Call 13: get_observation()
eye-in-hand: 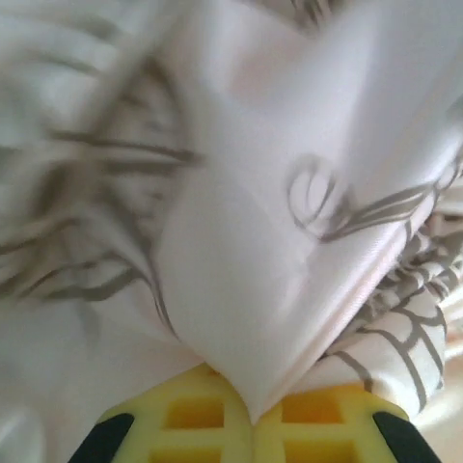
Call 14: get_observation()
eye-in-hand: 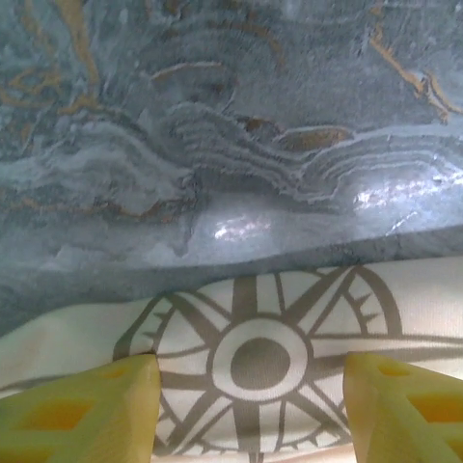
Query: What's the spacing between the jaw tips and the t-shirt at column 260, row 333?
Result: 1.0 cm
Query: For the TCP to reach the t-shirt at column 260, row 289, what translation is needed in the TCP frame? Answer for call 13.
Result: 0.2 cm right, then 2.9 cm up, then 0.6 cm back
